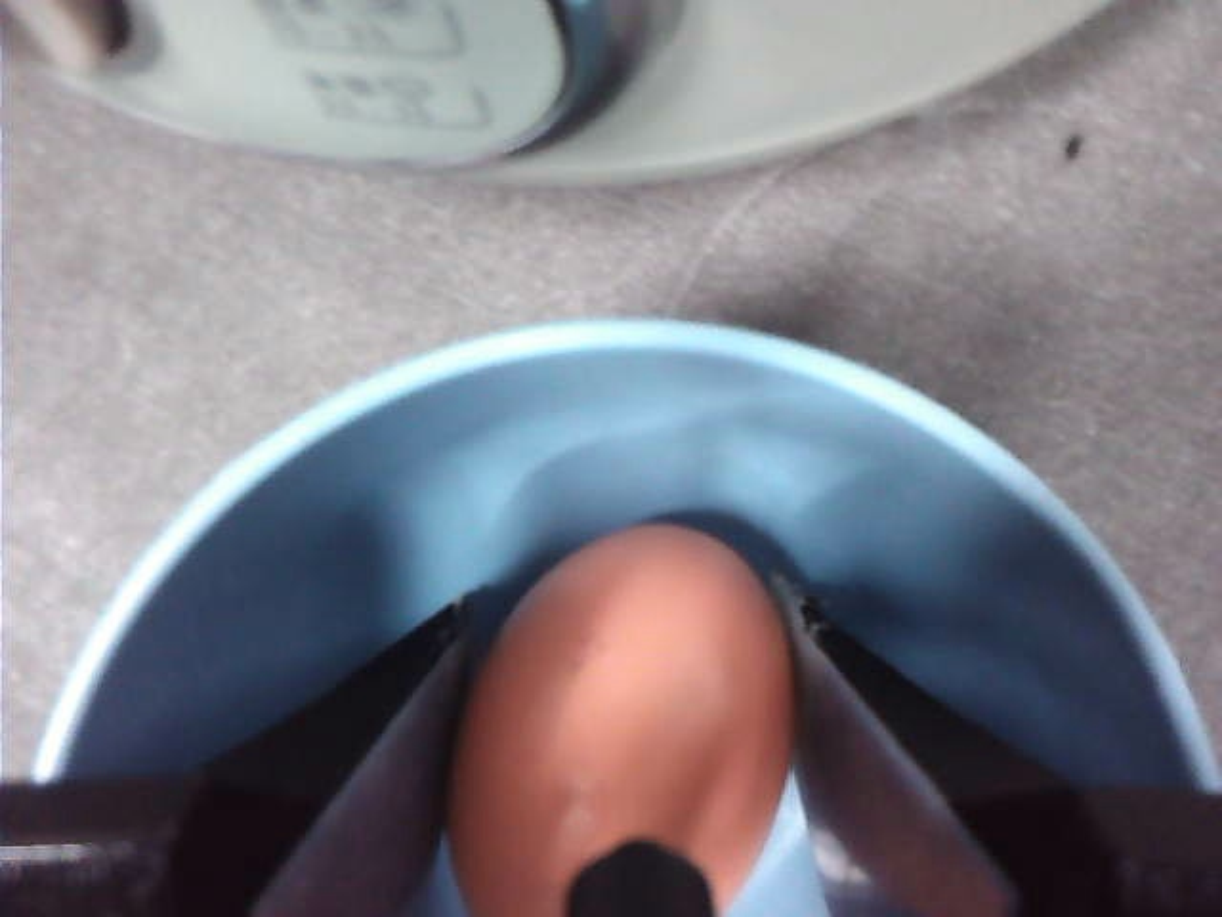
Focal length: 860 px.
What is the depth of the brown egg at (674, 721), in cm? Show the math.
Physical size ≈ 4.2 cm
Edge pixels: (464, 721), (791, 721)
Size in pixels = 791 − 464 = 327 px
Distance = focal length × physical size ÷ size in pixels = 860 × 4.2 ÷ 327 = 11.0 cm
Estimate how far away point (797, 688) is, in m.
0.118
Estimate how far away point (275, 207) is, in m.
0.155
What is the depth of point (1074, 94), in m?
0.147
